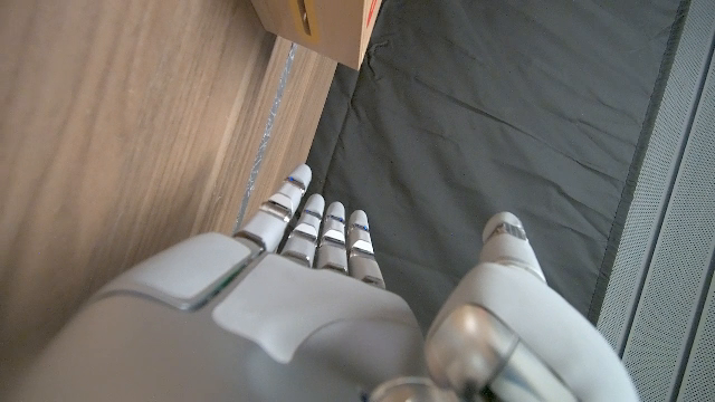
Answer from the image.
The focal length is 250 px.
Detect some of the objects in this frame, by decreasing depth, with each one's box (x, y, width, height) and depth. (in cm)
- black cloth: [308, 0, 371, 328]; 58.5 cm
- brown cardboard box: [251, 0, 131, 69]; 17.2 cm

